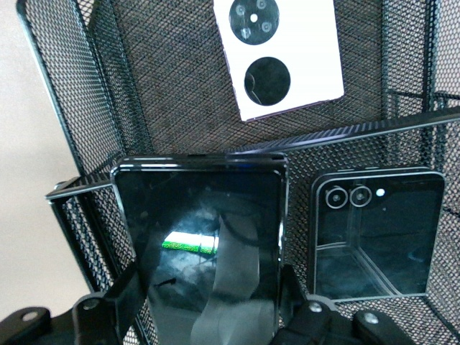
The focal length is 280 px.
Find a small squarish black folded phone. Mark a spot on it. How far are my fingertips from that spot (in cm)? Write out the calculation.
Where the fingertips would meet: at (213, 274), depth ≈ 16.4 cm
Small squarish black folded phone: at (374, 233), depth ≈ 16.2 cm
Ahead = object depth - fingertip depth = 16.2 - 16.4 = -0.2 cm
Right of the fingertips ≈ 9.4 cm
Down from the fingertips ≈ -2.4 cm
Distance = √(ahead² + right² + down²) = √((-0.2)² + 9.4² + (-2.4)²) = 9.7 cm
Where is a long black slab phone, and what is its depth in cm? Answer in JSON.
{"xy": [201, 230], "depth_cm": 11.1}
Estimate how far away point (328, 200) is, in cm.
15.4
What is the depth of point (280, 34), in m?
0.177
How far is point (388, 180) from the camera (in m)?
0.152
